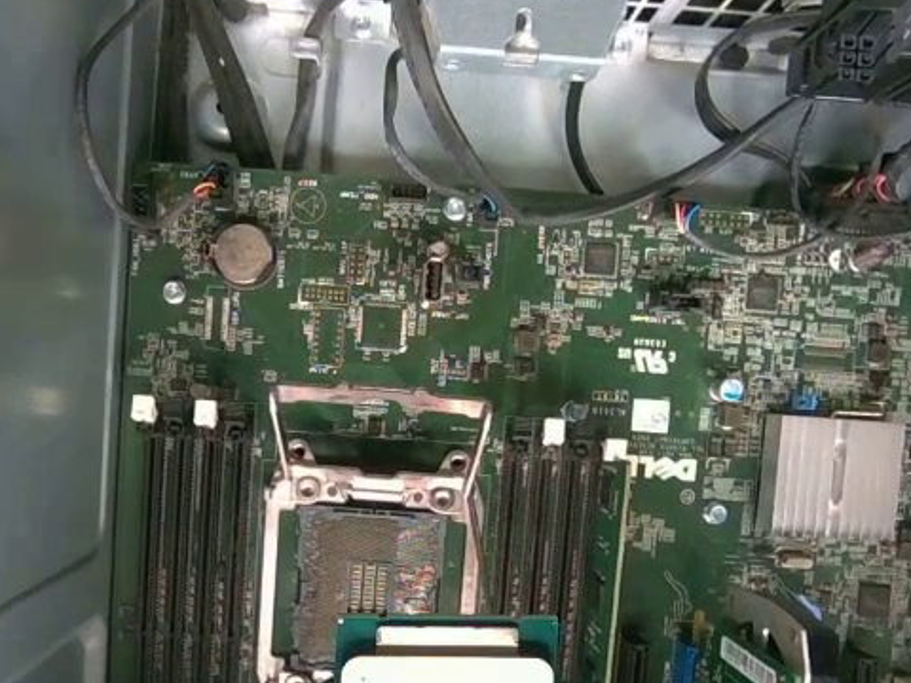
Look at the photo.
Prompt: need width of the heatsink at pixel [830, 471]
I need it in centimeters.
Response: 4.7 centimeters wide.

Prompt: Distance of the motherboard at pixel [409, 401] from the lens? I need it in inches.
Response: About 10.3 inches from the camera.

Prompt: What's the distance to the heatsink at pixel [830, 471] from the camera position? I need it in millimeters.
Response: 256 millimeters, roughly.

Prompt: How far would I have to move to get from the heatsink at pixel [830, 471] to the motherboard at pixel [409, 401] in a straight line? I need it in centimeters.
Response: Straight line: 14.7 centimeters.

